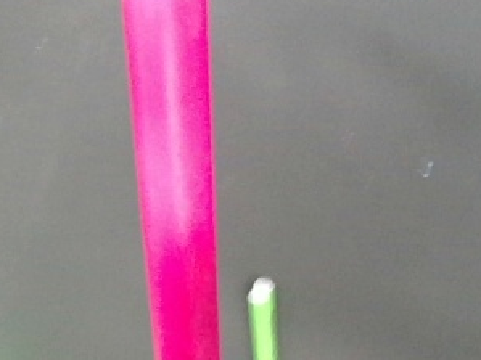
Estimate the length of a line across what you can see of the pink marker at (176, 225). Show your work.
Real size ~ 1.5 cm
Endpoints: (142, 227), (214, 224)
Size in pixels = sqrt((214 - 142)**2 + (227 - 224)**2) = 72 px
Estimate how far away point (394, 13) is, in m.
0.324
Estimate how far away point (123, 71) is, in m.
0.371
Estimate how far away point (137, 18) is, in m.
0.109
